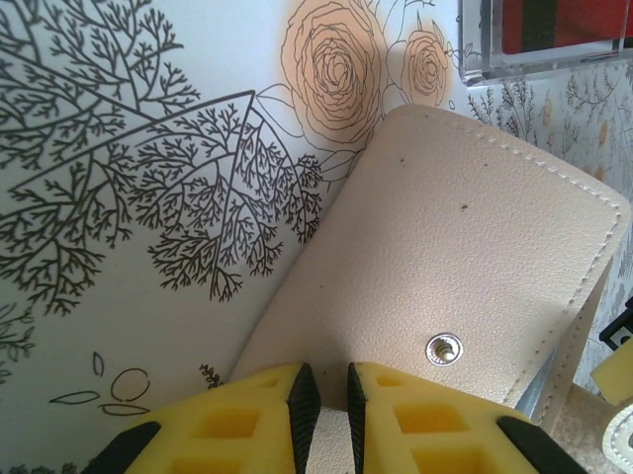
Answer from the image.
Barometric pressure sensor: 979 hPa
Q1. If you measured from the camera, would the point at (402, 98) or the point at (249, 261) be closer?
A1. The point at (249, 261).

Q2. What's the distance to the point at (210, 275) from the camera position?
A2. About 8.7 centimeters.

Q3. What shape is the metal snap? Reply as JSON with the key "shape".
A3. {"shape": "round"}

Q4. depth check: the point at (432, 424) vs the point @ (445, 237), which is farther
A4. The point @ (445, 237).

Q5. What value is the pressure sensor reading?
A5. 979 hPa

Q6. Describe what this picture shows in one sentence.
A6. A yellow gripper with black tips is over a beige stitched item with a metal snap, which lies on a white surface printed with plants and orange flowers.

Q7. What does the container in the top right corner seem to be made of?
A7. Clear plastic

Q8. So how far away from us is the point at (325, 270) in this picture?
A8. About 9.2 centimeters.

